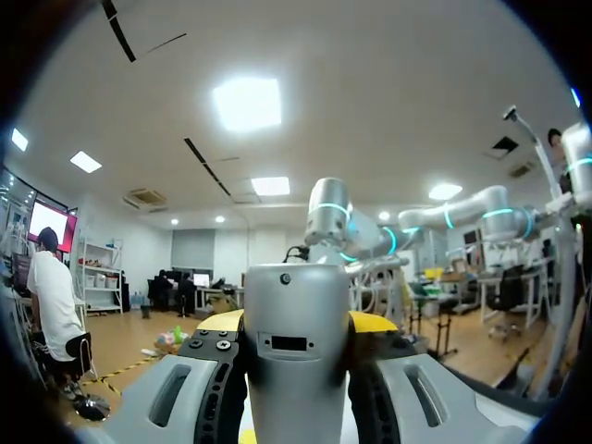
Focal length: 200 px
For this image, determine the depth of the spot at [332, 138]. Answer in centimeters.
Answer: About 217.3 cm from the camera.
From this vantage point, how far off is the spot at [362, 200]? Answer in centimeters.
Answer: It's roughly 400.1 cm from the lens.
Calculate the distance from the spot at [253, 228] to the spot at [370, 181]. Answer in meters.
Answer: Looks like 3.178 m.
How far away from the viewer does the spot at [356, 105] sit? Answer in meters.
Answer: 1.634 m.
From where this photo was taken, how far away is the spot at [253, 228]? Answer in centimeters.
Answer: Roughly 506.8 cm.
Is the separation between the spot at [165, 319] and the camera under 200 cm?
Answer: No
